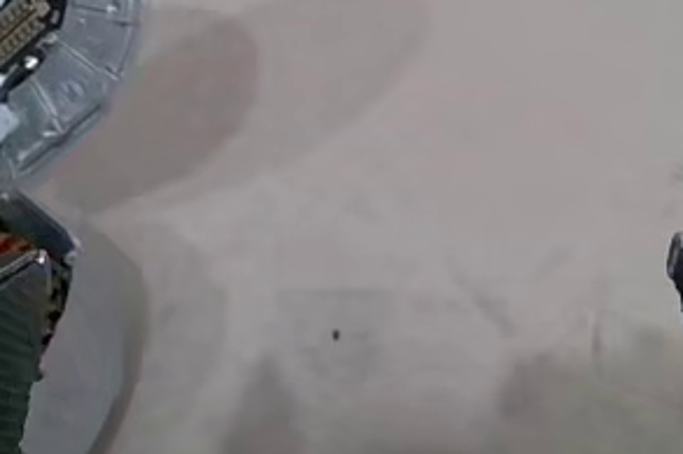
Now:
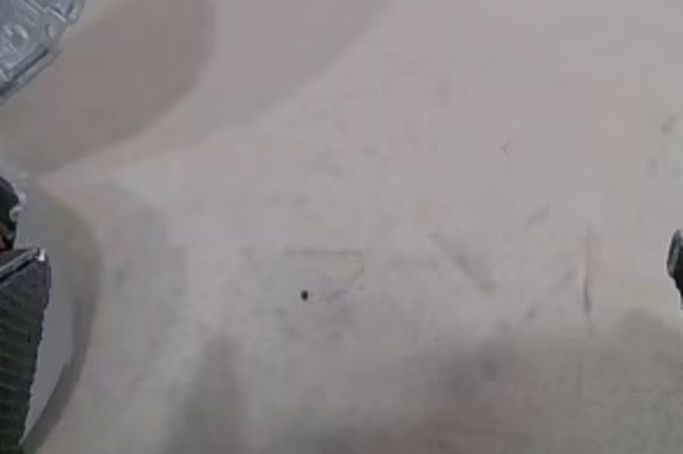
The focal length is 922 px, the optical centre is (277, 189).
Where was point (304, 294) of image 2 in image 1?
[335, 333]
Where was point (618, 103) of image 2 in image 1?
[636, 153]
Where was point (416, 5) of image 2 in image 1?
[446, 53]
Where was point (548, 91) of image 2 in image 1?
[570, 140]
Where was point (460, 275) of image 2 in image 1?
[481, 318]
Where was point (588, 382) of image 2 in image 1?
[597, 423]
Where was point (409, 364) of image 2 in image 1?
[431, 402]
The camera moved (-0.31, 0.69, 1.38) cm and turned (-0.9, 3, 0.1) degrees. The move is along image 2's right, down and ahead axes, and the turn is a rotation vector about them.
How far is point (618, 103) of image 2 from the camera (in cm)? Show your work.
In image 1: (636, 153)
Lens distortion: small
Without the rotation = (636, 153) rotated by (0.9, -3, -0.1) degrees = (582, 139)
Shift in x = 582 - 618 = -36 px
Pixels from centre = 582 - 277 = 305 px
Depth = (focal length · move right - pixels from centre · move ahead) / shift = (922 · (-0.31) - 305 · 1.38) / (-36) = (-285.82 - 420.9) / (-36) = -706.72 / (-36) = 19.6 cm
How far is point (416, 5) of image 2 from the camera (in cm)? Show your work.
In image 1: (446, 53)
Lens distortion: small
Without the rotation = (446, 53) rotated by (0.9, -3, -0.1) degrees = (397, 39)
Shift in y = 39 - 5 = 34 px
Pixels from centre = 39 - 189 = -150 px
Depth = (focal length · move down - pixels from centre · move ahead) / shift = (922 · 0.69 - (-150) · 1.38) / 34 = (636.18 - (-207)) / 34 = 843.18 / 34 = 24.8 cm
